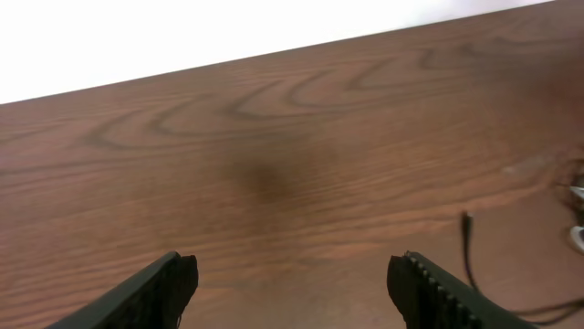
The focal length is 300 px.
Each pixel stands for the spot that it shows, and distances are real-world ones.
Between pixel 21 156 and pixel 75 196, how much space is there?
106mm

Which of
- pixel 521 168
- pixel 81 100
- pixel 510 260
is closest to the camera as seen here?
pixel 510 260

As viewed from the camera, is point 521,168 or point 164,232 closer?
point 164,232

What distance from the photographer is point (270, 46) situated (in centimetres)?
49.2

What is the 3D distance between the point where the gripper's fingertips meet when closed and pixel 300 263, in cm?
26.4

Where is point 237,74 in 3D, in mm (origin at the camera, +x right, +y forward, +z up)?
(-92, 479, 146)

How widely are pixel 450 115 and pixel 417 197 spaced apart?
0.16 metres

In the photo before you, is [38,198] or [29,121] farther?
[29,121]

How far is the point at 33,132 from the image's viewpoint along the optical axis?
0.42 metres

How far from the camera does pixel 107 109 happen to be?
44.0 centimetres

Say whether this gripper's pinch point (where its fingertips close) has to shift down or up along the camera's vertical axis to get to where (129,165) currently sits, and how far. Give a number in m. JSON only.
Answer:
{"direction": "up", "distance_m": 0.032}

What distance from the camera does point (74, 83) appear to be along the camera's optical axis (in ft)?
1.46

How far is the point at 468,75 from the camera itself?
494 millimetres

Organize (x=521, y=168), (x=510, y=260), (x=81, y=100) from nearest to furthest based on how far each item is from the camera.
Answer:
(x=510, y=260)
(x=521, y=168)
(x=81, y=100)

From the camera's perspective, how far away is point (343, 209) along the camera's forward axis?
0.38 meters

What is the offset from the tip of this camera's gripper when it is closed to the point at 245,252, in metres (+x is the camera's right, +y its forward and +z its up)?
(-0.057, 0.255, -0.070)

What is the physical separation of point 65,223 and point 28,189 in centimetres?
7.6

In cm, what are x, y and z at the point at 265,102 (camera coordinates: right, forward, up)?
(-4.5, 45.4, 9.5)

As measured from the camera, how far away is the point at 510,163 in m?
0.42

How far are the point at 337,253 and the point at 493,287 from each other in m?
0.18

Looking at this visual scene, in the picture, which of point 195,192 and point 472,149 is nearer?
point 195,192

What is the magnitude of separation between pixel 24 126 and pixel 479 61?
72.5 cm

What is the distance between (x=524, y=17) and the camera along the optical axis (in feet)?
1.86

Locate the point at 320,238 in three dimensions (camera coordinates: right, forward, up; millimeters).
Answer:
(32, 361, -89)

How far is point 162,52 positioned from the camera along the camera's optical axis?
445mm

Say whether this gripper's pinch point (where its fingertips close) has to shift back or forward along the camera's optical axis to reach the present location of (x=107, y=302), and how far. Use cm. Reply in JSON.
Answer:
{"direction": "back", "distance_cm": 3.2}

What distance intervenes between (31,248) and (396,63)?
574 millimetres
